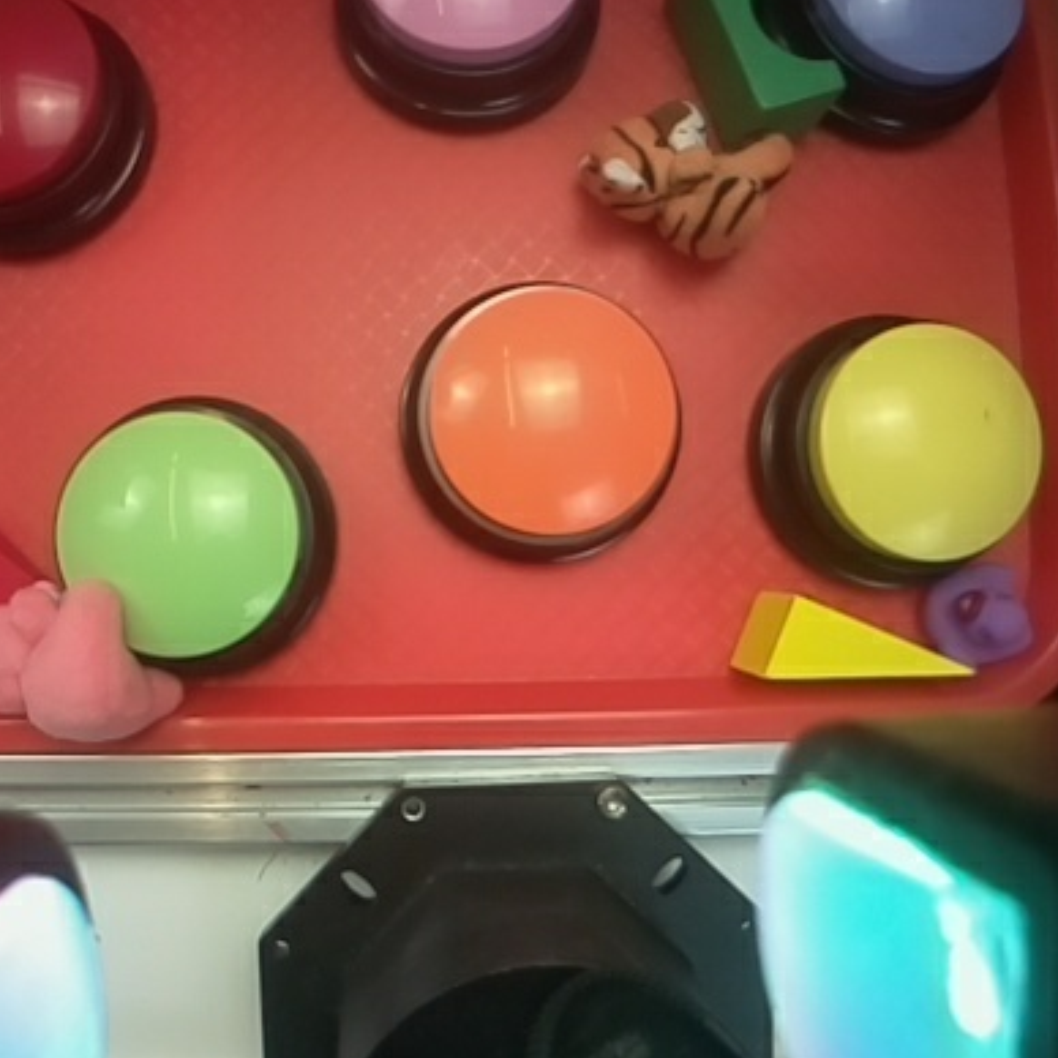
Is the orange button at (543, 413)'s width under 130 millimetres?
yes

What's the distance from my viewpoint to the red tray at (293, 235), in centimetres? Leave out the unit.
29.6

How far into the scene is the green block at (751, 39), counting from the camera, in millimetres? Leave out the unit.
268

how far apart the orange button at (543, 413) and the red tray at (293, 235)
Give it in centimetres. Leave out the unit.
10.5

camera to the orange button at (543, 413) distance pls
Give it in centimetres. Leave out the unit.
26.8

